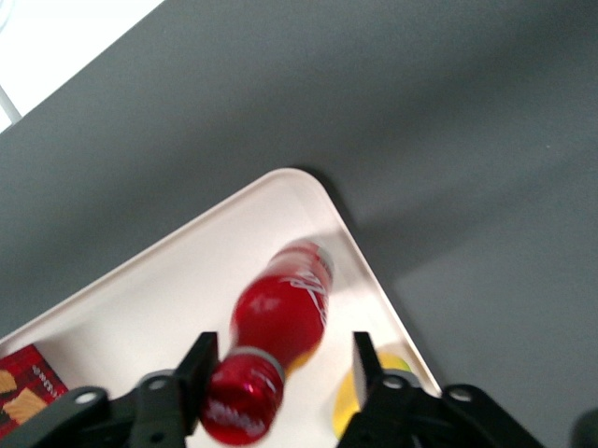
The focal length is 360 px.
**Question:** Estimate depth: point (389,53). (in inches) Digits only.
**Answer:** 10.7

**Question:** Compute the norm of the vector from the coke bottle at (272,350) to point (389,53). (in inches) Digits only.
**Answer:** 9.2

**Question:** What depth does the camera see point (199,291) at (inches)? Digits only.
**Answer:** 12.2

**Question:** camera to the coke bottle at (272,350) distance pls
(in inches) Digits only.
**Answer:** 5.6

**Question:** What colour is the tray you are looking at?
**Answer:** White or off-white

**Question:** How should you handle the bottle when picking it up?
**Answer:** Grip it firmly but gently around its body so it doesn't slip or get crushed.

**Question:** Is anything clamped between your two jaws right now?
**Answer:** No, the jaws are open

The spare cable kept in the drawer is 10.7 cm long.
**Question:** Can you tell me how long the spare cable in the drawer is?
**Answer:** 10.7 cm

